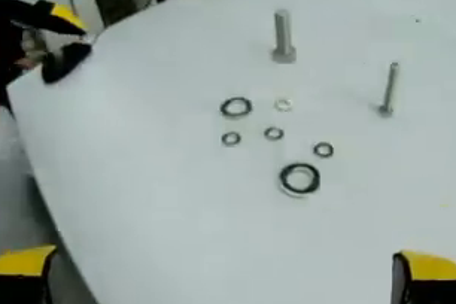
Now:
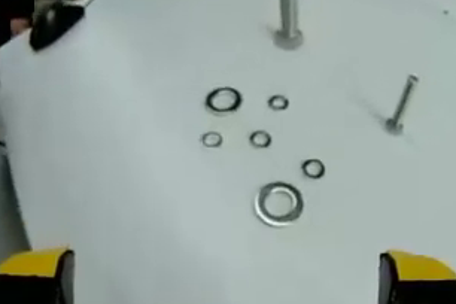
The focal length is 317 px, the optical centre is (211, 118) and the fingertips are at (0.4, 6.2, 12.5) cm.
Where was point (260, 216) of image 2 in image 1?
[284, 190]
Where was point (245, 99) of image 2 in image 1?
[254, 104]
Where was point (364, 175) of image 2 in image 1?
[367, 150]
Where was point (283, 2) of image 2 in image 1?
[278, 23]
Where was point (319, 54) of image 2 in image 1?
[313, 64]
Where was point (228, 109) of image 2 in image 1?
[241, 114]
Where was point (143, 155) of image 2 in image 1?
[169, 157]
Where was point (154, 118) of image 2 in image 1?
[174, 127]
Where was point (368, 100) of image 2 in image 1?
[361, 93]
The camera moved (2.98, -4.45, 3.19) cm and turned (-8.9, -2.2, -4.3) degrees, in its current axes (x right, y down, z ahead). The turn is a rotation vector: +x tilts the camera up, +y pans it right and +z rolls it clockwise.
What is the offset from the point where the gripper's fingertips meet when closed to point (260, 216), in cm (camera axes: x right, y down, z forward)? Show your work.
In image 1: (284, 190)
Lens distortion: small
Without the rotation = (284, 190) rotated by (8.9, 2.2, 4.3) degrees = (291, 146)
Disparity in y = 146 - 216 = -70 px
Pixels from centre = 146 - 118 = 28 px
Depth = (focal length * move down - pixels from centre * move ahead) / disparity = (317 * (-4.45) - 28 * 3.19) / (-70) = (-1410.65 - 89.32) / (-70) = -1499.97 / (-70) = 21.4 cm
Right of the camera ≈ 3.5 cm
Down from the camera ≈ 6.8 cm
Offset = (right, down, depth) - fingertips = (3.5, 6.8, 21.4) - (0.4, 6.2, 12.5) = (3.1, 0.6, 8.9) cm
Between the fingers? no
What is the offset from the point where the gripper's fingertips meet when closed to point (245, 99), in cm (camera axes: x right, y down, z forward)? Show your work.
In image 1: (254, 104)
Lens distortion: small
Without the rotation = (254, 104) rotated by (8.9, 2.2, 4.3) degrees = (270, 58)
Disparity in y = 58 - 99 = -41 px
Pixels from centre = 58 - 118 = -60 px
Depth = (focal length * move down - pixels from centre * move ahead) / disparity = (317 * (-4.45) - (-60) * 3.19) / (-41) = (-1410.65 - (-191.4)) / (-41) = -1219.25 / (-41) = 29.7 cm
Right of the camera = (x - centre x) * depth / focal length = (245 - 211) * 29.7 / 317 = 3.2 cm
Down from the camera = (y - centre y) * depth / focal length = (99 - 118) * 29.7 / 317 = -1.8 cm
Offset = (right, down, depth) - fingertips = (3.2, -1.8, 29.7) - (0.4, 6.2, 12.5) = (2.8, -8.0, 17.2) cm
Between the fingers? no
